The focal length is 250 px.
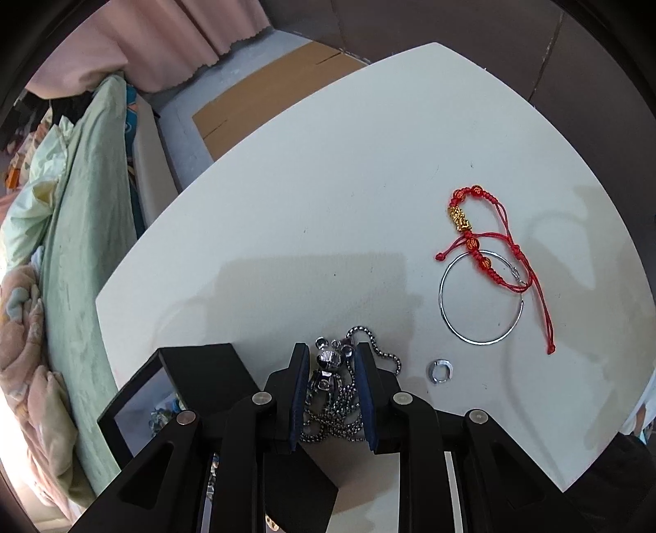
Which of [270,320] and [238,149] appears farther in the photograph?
[238,149]

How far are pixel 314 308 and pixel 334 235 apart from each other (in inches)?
1.62

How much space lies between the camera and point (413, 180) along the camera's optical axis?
13.0cm

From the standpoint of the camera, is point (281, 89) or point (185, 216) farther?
point (281, 89)

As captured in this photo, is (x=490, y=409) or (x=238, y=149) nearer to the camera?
(x=490, y=409)

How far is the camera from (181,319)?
0.151 m

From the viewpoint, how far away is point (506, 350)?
10.7 centimetres

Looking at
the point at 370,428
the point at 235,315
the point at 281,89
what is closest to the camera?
the point at 370,428

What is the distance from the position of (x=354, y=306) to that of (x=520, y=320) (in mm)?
93

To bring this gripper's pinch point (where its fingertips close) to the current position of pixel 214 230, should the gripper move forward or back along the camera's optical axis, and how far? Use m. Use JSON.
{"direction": "forward", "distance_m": 0.024}

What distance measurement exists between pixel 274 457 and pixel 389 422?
0.066 m

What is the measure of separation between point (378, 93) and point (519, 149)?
0.107 meters

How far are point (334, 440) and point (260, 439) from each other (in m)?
0.075

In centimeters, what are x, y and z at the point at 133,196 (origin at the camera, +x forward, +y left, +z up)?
(40.6, 43.3, 19.7)

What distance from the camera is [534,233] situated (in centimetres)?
11.0

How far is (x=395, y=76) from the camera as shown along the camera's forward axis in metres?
0.141

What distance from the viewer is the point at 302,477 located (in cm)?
10.1

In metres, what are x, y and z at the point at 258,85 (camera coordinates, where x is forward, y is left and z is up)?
(0.761, 0.294, 0.814)

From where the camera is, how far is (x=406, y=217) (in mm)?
129

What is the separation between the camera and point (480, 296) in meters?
0.115

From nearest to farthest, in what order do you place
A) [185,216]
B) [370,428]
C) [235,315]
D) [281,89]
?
[370,428] → [235,315] → [185,216] → [281,89]

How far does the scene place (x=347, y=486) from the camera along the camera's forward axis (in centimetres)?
11.4

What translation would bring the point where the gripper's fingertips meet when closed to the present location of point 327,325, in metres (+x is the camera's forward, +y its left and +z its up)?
(0.000, 0.001, 0.014)

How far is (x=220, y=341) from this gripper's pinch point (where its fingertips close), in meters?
0.068

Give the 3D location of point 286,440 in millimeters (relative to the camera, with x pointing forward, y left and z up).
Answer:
(63, 13, -45)

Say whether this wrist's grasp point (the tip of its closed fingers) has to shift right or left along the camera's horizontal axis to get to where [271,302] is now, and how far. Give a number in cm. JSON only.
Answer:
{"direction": "left", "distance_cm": 3.3}

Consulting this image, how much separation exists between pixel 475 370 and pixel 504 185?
109 millimetres
